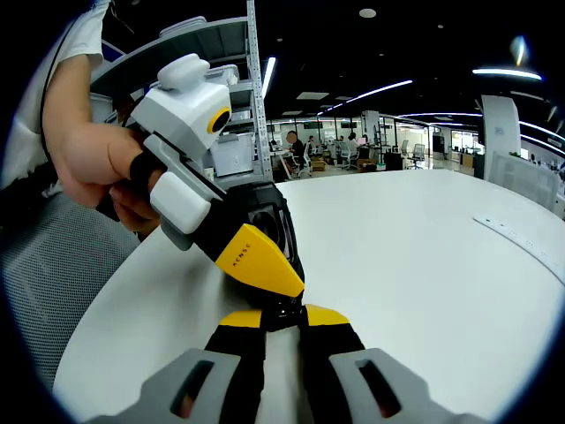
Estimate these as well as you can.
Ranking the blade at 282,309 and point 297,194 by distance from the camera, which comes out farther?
Point 297,194.
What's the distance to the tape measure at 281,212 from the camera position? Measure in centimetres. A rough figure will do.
~12 centimetres.
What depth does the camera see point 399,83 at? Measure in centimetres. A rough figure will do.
~299 centimetres.
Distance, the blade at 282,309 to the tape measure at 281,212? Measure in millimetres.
~64 millimetres.
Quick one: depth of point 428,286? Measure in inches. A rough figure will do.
~5 inches.
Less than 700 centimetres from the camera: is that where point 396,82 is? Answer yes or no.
Yes.
